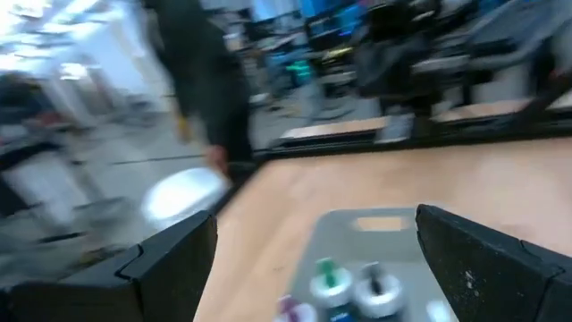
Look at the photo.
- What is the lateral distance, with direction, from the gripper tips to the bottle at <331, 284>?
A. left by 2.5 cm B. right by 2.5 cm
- B
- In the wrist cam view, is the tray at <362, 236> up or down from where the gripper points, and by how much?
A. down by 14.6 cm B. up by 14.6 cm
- A
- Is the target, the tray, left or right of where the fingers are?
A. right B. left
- A
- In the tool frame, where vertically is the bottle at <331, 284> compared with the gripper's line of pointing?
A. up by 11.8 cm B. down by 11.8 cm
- B
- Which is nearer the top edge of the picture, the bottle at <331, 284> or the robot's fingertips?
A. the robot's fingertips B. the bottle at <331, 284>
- A
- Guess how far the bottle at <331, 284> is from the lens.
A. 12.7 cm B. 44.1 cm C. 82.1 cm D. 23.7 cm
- D
